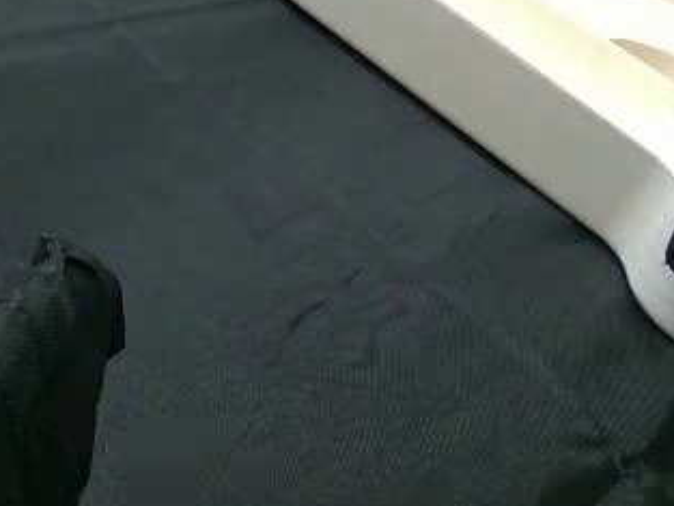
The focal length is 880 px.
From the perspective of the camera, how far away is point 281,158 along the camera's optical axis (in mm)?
264

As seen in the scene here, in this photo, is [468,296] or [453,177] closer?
[468,296]

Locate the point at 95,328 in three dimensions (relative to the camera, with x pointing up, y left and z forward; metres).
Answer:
(-0.008, 0.026, 0.097)

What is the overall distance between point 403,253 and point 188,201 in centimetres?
6.1

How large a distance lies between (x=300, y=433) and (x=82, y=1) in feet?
0.595

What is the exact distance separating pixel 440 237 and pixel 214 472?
0.109 metres

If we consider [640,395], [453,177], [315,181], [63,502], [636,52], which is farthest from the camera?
[636,52]

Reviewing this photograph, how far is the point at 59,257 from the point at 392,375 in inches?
5.03

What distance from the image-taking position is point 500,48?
0.939ft

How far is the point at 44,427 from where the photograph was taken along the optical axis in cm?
8.3

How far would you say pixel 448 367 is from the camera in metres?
0.219

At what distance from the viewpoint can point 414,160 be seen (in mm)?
286

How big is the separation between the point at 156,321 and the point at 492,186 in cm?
13.1

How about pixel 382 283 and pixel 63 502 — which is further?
pixel 382 283

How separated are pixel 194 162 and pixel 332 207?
0.041 m

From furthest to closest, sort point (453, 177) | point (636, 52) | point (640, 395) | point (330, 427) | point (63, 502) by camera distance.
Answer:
point (636, 52) > point (453, 177) > point (640, 395) > point (330, 427) > point (63, 502)

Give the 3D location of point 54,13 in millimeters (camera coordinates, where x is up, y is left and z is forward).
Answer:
(79, 93, 283)

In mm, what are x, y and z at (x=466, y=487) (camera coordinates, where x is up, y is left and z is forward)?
(-50, -28, 194)

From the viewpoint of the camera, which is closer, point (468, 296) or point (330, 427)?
point (330, 427)

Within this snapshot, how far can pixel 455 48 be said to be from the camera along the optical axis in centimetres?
29.8

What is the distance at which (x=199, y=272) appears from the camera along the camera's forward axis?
217 millimetres

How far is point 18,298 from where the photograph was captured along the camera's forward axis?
0.279 feet

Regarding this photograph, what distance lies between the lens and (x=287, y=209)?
0.807 ft
